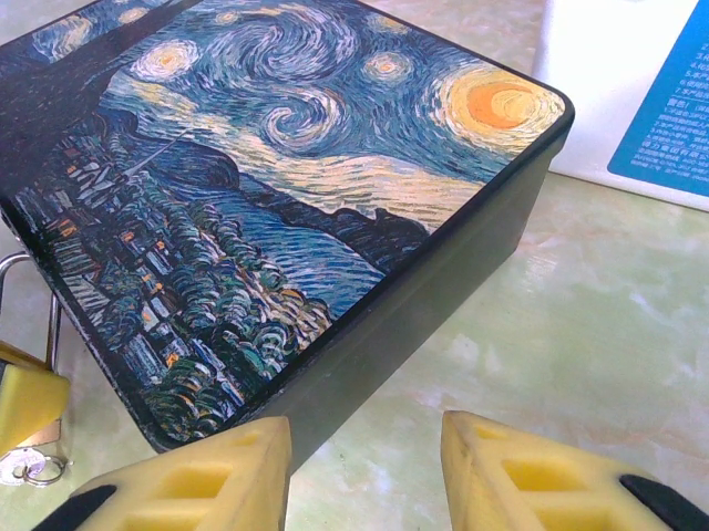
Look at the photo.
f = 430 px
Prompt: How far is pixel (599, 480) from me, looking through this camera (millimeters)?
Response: 62 mm

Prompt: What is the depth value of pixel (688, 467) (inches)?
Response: 6.5 in

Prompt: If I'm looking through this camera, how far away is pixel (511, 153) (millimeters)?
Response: 146 mm

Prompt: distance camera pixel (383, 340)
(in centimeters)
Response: 15.1 cm

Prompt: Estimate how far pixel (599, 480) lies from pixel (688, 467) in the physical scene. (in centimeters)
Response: 14.6 cm

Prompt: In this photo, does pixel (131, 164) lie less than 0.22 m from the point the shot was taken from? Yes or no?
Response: Yes

